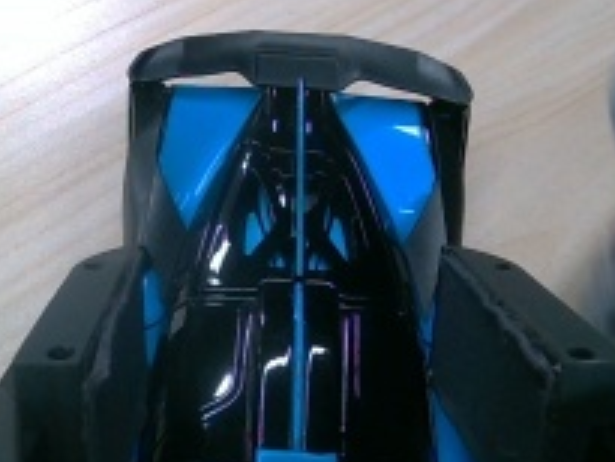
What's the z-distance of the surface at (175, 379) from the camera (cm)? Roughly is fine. 8
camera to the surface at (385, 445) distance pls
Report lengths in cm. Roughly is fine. 8
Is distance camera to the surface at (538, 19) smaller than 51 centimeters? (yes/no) yes
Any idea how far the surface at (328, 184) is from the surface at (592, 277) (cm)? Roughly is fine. 8
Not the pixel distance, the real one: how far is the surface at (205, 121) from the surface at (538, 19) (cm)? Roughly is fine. 13
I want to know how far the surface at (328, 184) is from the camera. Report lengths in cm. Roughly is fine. 10
